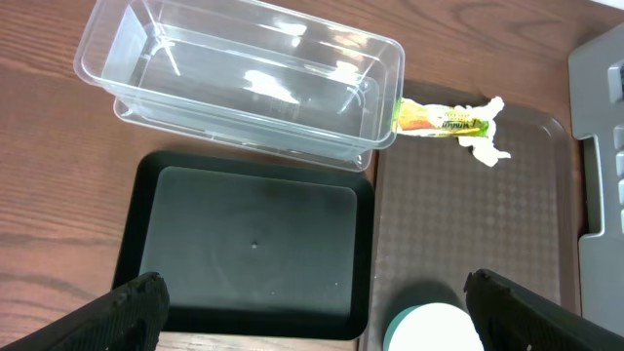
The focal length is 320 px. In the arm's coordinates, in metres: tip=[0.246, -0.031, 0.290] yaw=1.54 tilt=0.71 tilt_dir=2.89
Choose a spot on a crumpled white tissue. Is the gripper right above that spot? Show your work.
Crumpled white tissue: at (485, 146)
Spot straight below the gripper: (265, 259)
Offset right in the image ≈ 0.297 m
Offset up in the image ≈ 0.155 m
Image right, in the arm's axes = (cos(yaw), sin(yaw)) = (cos(1.54), sin(1.54)) = (0.031, 1.000)
Image up, in the arm's axes = (-sin(yaw), cos(yaw)) = (-1.000, 0.031)
Move = offset right * image right + offset up * image up = 0.297 * (0.031, 1.000) + 0.155 * (-1.000, 0.031) = (-0.146, 0.302) m
Goal = tip + move = (0.246, -0.031) + (-0.146, 0.302) = (0.100, 0.271) m
Distance to move = sqrt((-0.146)^2 + 0.302^2) = 0.335 m
Lined up (within 0.02 m)? 0.335 >= 0.02, so no
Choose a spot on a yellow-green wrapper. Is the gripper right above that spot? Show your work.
Yellow-green wrapper: at (440, 116)
Spot straight below the gripper: (265, 259)
Offset right in the image ≈ 0.230 m
Offset up in the image ≈ 0.194 m
Image right, in the arm's axes = (cos(yaw), sin(yaw)) = (cos(1.54), sin(1.54)) = (0.031, 1.000)
Image up, in the arm's axes = (-sin(yaw), cos(yaw)) = (-1.000, 0.031)
Move = offset right * image right + offset up * image up = 0.230 * (0.031, 1.000) + 0.194 * (-1.000, 0.031) = (-0.187, 0.236) m
Goal = tip + move = (0.246, -0.031) + (-0.187, 0.236) = (0.059, 0.205) m
Distance to move = sqrt((-0.187)^2 + 0.236^2) = 0.301 m
Lined up (within 0.02 m)? 0.301 >= 0.02, so no
